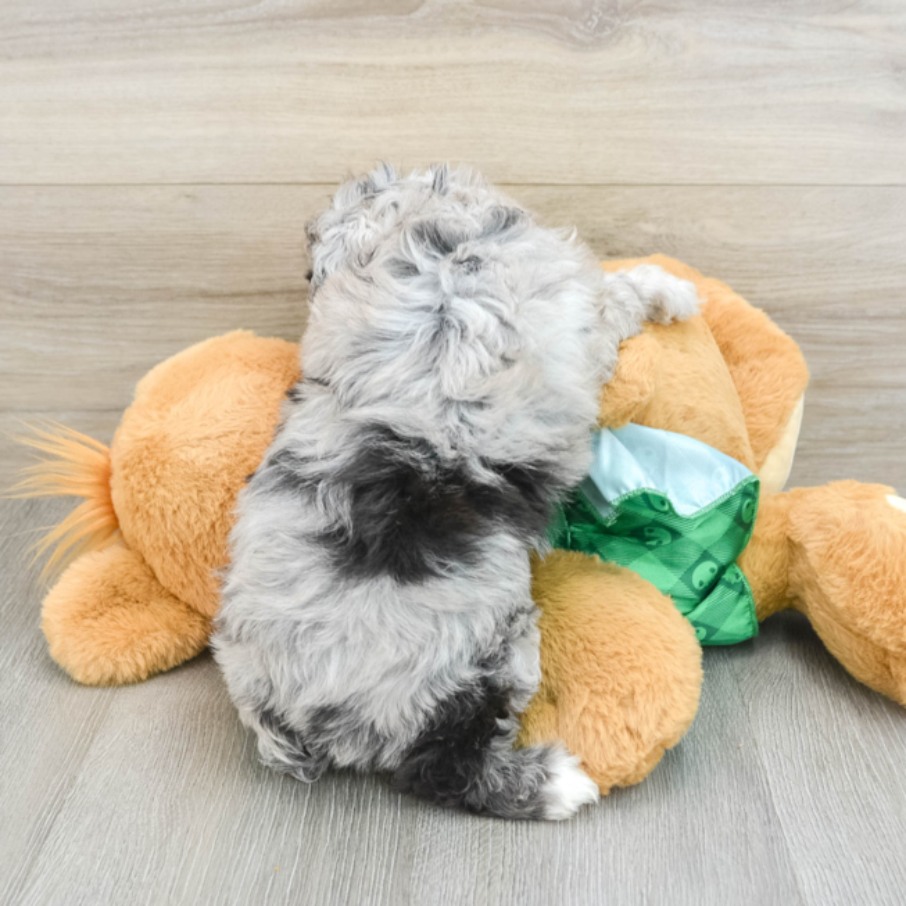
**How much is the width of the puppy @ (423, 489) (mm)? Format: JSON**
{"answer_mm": 120}

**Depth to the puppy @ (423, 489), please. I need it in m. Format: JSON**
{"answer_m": 0.53}

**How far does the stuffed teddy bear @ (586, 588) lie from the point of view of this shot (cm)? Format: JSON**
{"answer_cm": 60}

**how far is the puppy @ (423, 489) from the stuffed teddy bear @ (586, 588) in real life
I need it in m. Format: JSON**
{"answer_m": 0.11}

